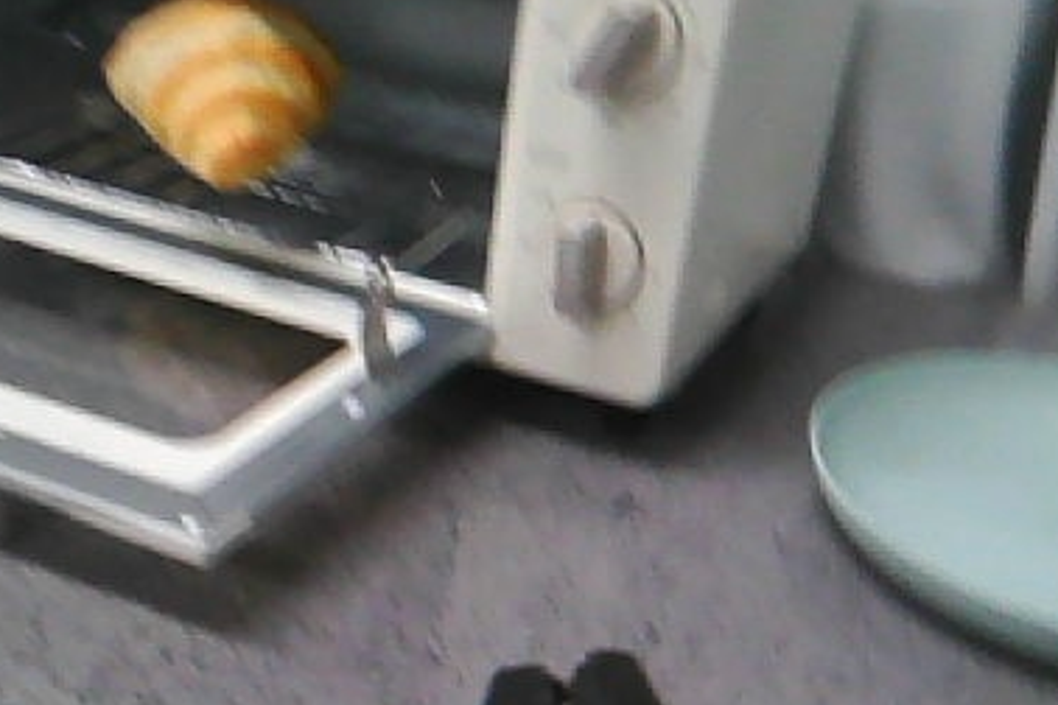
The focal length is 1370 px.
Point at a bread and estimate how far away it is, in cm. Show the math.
Location: (230, 82)
Edge pixels: (158, 140), (287, 12)
Size in pixels = √((287 - 158)² + (140 - 12)²) = 182 px
Real size ≈ 7.1 cm
Depth = focal length · real size / size in pixels = 1370 · 7.1 / 182 = 53.4 cm
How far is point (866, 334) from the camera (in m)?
0.622
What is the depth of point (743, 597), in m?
0.418
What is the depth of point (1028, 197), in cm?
69.5
